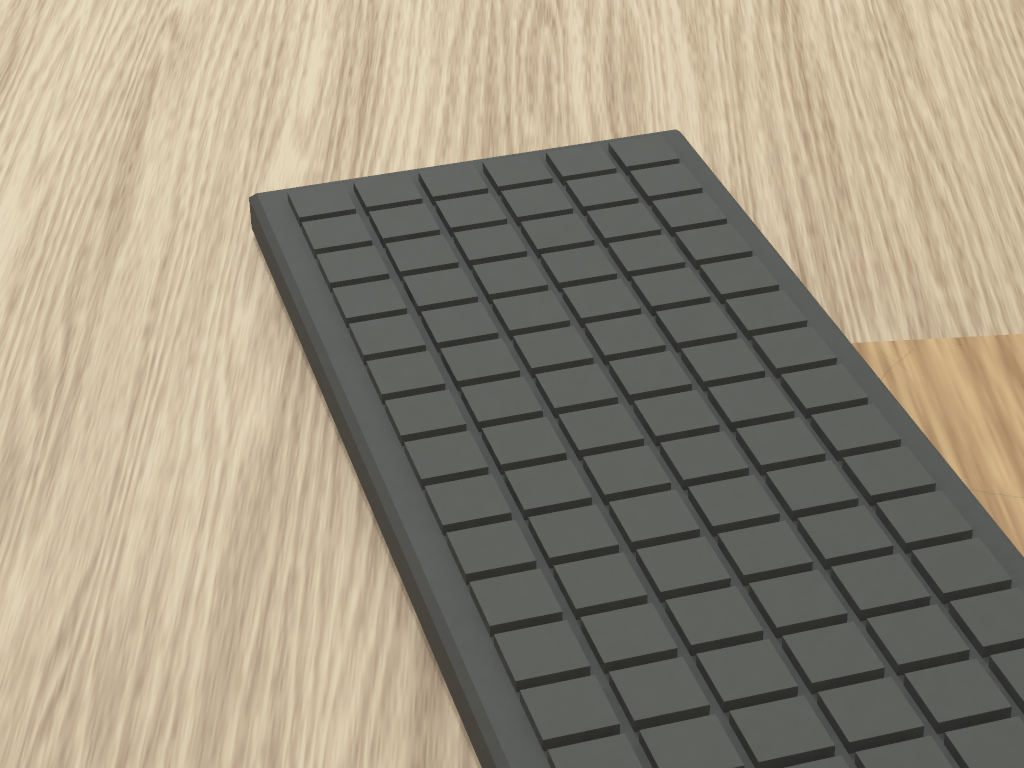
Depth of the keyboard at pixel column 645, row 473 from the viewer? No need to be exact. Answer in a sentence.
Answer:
Its depth is about 0.55 meters.
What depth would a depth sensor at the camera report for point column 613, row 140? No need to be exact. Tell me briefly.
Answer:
Close to 0.70 meters.
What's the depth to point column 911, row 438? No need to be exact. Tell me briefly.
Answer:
Around 0.56 meters.
